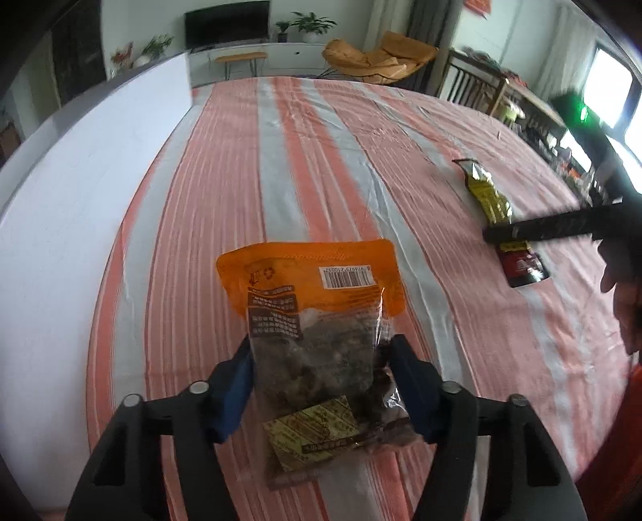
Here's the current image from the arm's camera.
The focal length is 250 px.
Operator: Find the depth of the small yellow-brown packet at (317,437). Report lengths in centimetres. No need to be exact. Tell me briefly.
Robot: Along the camera's viewing axis, the small yellow-brown packet at (317,437) is 8 centimetres out.
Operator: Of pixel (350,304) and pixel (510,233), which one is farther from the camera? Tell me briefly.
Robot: Comparing pixel (510,233) with pixel (350,304), the object at greater depth is pixel (510,233).
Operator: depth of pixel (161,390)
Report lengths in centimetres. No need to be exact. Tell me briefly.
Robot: Pixel (161,390) has a depth from the camera of 9 centimetres.
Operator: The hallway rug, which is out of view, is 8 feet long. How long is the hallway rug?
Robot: 8 feet
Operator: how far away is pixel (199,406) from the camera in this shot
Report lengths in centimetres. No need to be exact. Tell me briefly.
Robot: The estimated depth of pixel (199,406) from the camera is 6 centimetres.
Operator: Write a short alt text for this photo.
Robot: A gripper reaches around a clear and orange food bag on a cloth-covered surface in a living room.
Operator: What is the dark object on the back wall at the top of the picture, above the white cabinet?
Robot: a television
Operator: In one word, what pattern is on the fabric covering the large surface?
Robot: striped
